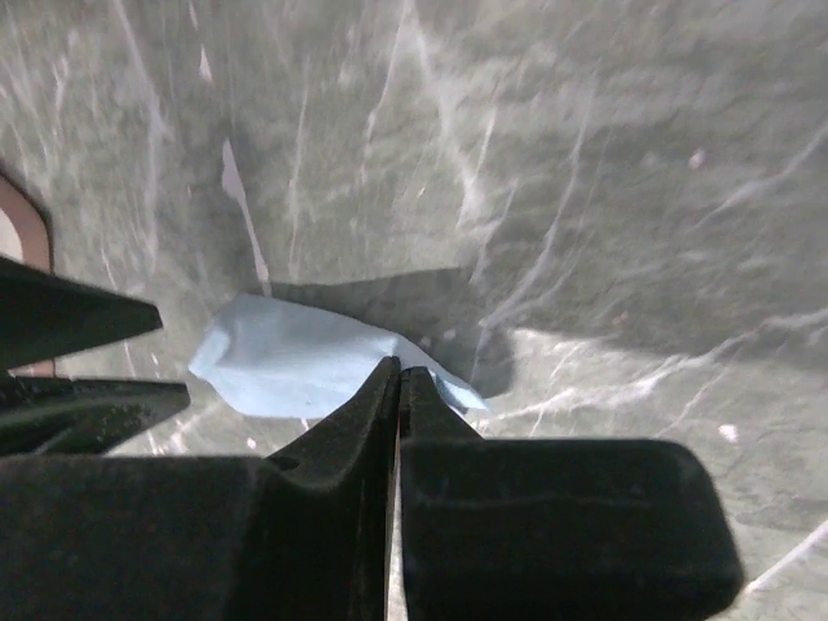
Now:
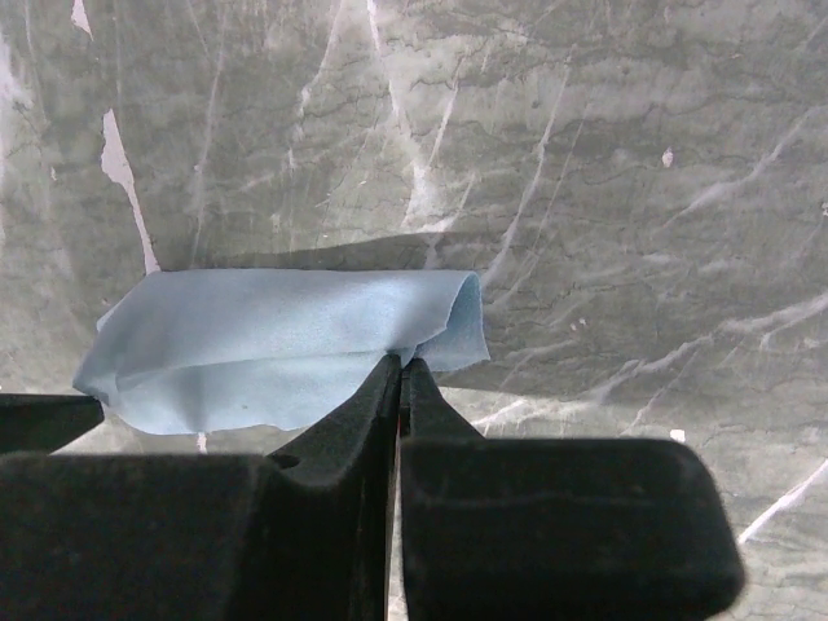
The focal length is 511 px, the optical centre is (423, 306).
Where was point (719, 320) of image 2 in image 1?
[763, 316]
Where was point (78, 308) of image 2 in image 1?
[209, 299]
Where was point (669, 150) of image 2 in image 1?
[698, 151]
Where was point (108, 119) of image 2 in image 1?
[226, 147]
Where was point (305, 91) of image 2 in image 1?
[372, 115]
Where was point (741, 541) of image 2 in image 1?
[806, 545]
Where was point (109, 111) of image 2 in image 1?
[226, 141]
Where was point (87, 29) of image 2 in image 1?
[210, 77]
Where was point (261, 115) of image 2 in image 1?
[338, 138]
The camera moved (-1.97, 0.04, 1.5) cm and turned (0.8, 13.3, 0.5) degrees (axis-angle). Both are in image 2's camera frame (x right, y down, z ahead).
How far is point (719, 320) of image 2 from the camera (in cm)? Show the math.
In image 1: (763, 316)
Lens distortion: small
Without the rotation = (763, 316) rotated by (-0.8, -13.3, -0.5) degrees = (613, 319)
Shift in x = 613 - 719 = -106 px
Pixels from centre = 613 - 423 = 190 px
Depth = (focal length * move right - pixels from centre * move ahead) / shift = (511 * (-1.97) - 190 * 1.5) / (-106) = (-1006.67 - 285) / (-106) = -1291.67 / (-106) = 12.2 cm
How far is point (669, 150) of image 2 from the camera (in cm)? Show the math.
In image 1: (698, 151)
Lens distortion: small
Without the rotation = (698, 151) rotated by (-0.8, -13.3, -0.5) degrees = (558, 170)
Shift in x = 558 - 669 = -111 px
Pixels from centre = 558 - 423 = 135 px
Depth = (focal length * move right - pixels from centre * move ahead) / shift = (511 * (-1.97) - 135 * 1.5) / (-111) = (-1006.67 - 202.5) / (-111) = -1209.17 / (-111) = 10.9 cm
